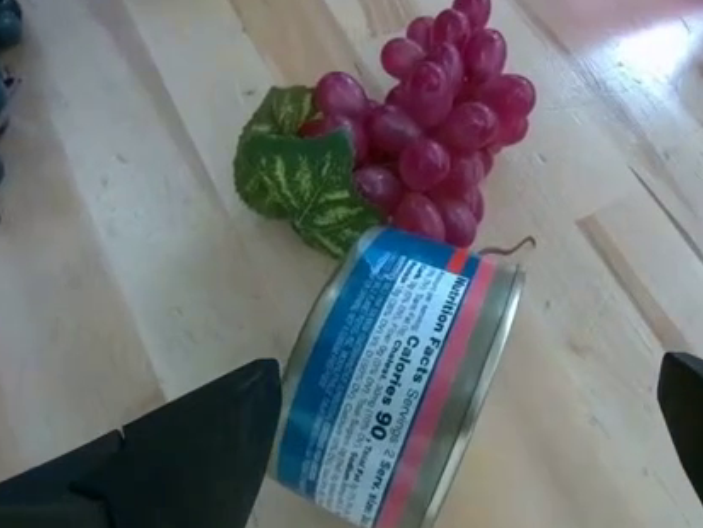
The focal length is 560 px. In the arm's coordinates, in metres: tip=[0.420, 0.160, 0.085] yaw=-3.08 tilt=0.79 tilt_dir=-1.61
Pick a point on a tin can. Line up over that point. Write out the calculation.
Tin can: pixel (397, 409)
Spot straight below the gripper: (473, 401)
Offset right in the picture: about -0.016 m
Offset up in the picture: about -0.002 m
Picture right, in the arm's axes = (cos(yaw), sin(yaw)) = (cos(-3.08), sin(-3.08)) = (-0.998, -0.062)
Picture up, in the arm's axes = (-sin(yaw), cos(yaw)) = (0.062, -0.998)
Move = offset right * picture right + offset up * picture up = -0.016 * (-0.998, -0.062) + (-0.002) * (0.062, -0.998) = (0.016, 0.003) m
New position = tip + move = (0.420, 0.160) + (0.016, 0.003) = (0.436, 0.163) m
Length of the move = sqrt(0.016^2 + 0.003^2) = 0.016 m
Lined up to begin with (within 0.02 m)? 0.016 < 0.02, so yes
